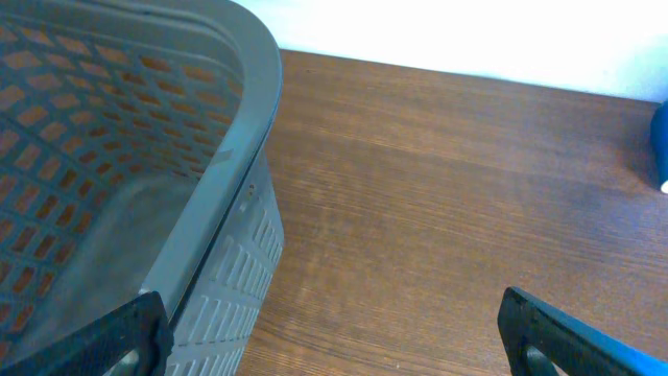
Q1. In camera terms, does the TCP go up or down to point at the grey basket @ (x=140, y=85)?
A1. Up

Q2. After a 3.5 inches push forward along its pointing axis, is the end effector still shy of the grey basket?
A2. Yes

Q3. how far left-right is the grey basket relative to the hand
A3. Left by 6.2 inches

